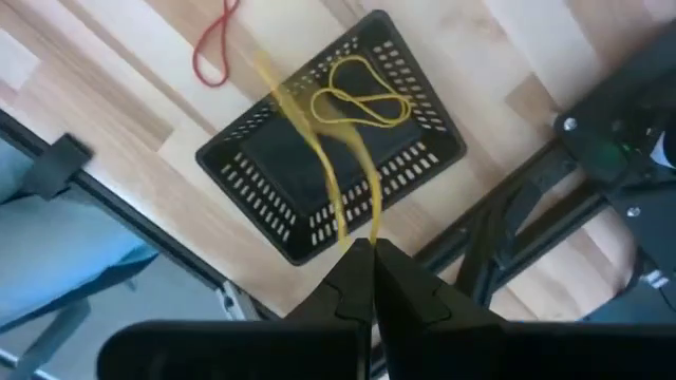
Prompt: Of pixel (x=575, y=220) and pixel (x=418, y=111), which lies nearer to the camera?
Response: pixel (x=418, y=111)

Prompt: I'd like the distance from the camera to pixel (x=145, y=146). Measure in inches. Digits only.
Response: 11.1

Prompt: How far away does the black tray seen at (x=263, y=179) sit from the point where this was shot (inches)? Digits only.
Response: 11.2

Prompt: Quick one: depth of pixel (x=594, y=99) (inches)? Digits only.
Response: 10.2

